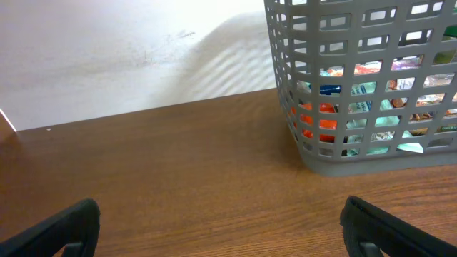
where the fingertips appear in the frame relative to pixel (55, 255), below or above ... above
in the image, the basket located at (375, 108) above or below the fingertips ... above
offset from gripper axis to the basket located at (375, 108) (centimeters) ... right: 17; down: 2
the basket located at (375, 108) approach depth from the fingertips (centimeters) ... 18
